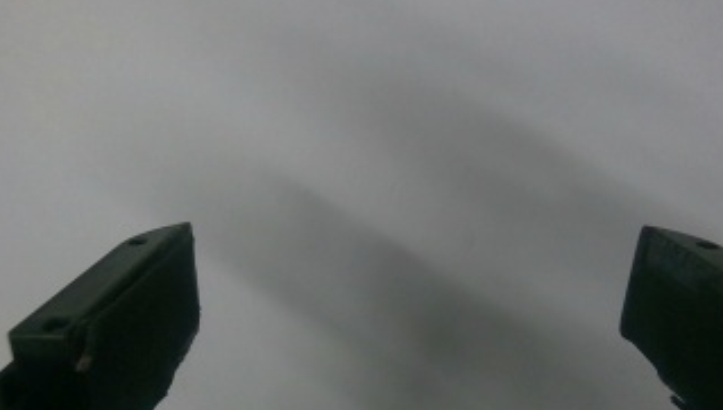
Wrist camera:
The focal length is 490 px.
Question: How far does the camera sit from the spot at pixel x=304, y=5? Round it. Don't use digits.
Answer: seventeen centimetres

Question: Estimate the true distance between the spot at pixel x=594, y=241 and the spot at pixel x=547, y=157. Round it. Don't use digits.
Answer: three centimetres

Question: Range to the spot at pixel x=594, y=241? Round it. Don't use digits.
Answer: fifteen centimetres

